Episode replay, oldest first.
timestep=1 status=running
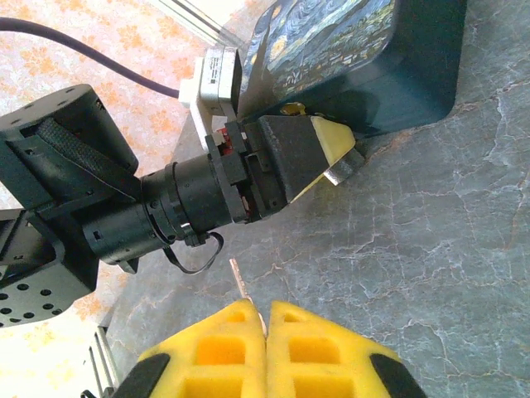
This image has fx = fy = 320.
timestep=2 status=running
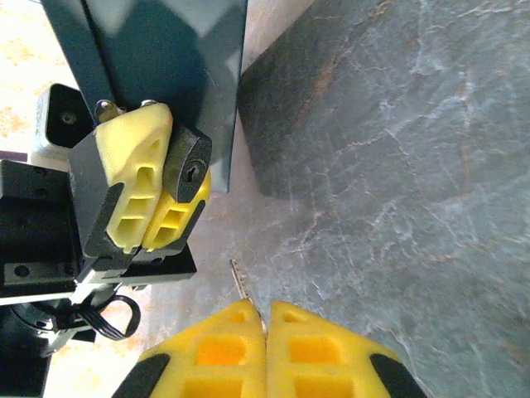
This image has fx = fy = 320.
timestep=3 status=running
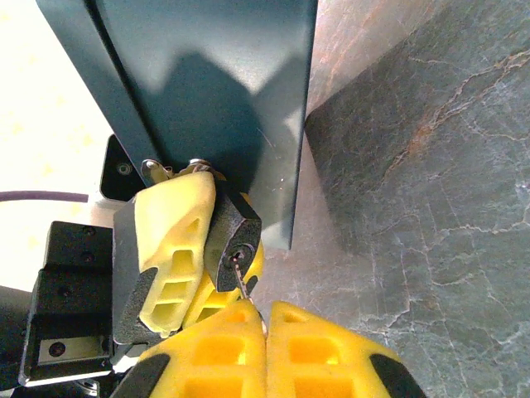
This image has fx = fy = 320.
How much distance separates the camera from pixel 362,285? That's 17.1 centimeters.
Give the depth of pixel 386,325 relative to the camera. Close to 15.1 centimeters.
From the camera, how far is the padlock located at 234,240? 11.2 centimeters from the camera.
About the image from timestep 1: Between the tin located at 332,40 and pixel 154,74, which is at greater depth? Pixel 154,74 is further.
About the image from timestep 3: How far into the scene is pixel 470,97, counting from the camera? About 12.4 centimeters.
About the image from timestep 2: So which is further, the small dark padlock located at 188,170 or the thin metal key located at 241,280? I'd go with the thin metal key.
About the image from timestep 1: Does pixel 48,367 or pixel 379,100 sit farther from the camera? Pixel 48,367 is further.
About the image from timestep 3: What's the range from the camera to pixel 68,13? About 8.3 centimeters.
